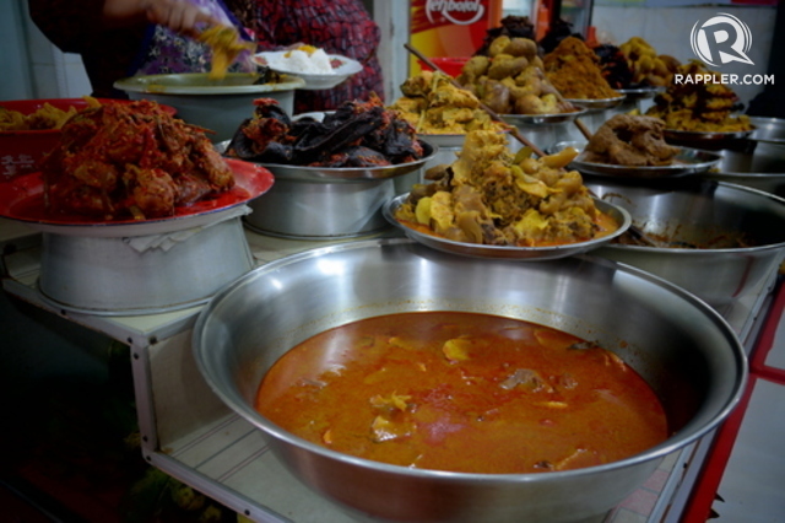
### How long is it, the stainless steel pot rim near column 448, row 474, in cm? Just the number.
44.7

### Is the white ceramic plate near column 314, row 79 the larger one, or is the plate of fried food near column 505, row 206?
plate of fried food

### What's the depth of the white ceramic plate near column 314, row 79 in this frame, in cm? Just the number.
153.5

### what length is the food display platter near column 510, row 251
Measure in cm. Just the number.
27.9

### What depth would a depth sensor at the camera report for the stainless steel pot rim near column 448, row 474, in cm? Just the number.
58.5

